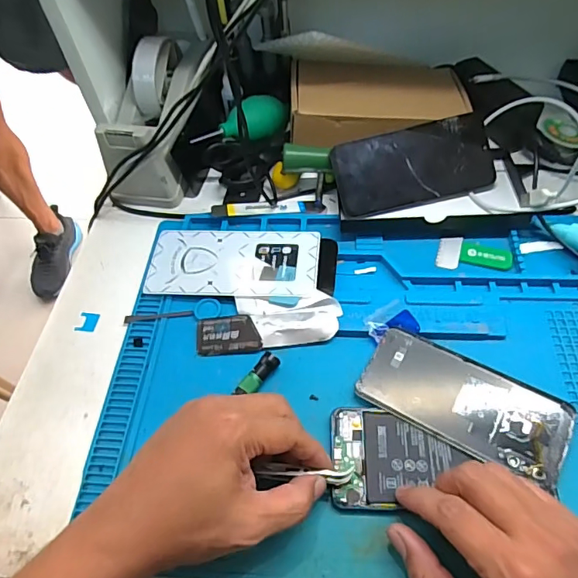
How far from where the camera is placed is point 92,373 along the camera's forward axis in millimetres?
407

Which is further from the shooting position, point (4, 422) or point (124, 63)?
point (124, 63)

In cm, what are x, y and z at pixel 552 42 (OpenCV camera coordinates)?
(31.8, -29.7, 57.2)

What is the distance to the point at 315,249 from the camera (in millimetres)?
448

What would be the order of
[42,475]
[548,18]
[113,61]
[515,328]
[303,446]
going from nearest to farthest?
[303,446], [42,475], [515,328], [113,61], [548,18]

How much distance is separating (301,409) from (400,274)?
0.507ft

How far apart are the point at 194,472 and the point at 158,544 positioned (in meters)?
0.042

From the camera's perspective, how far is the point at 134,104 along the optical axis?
1.657ft

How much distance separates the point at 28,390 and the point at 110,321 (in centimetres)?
8.8

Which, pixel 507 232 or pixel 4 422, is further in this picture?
pixel 507 232

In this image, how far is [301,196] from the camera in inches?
19.98

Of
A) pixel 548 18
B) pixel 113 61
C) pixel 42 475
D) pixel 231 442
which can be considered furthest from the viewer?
pixel 548 18

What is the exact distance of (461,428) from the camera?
13.73 inches

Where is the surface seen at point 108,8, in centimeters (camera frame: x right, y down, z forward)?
(-18.5, -28.9, 48.9)

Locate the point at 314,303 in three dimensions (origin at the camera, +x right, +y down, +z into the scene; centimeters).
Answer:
(2.2, 1.3, 41.6)

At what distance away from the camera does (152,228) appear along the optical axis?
19.60 inches

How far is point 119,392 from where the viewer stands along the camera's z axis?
395 mm

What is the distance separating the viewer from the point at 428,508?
28.5 cm

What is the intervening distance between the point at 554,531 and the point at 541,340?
6.96 inches

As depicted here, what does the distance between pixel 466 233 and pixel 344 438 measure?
0.768 ft

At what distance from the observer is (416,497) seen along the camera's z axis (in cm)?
29.7

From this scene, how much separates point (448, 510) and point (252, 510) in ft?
0.371
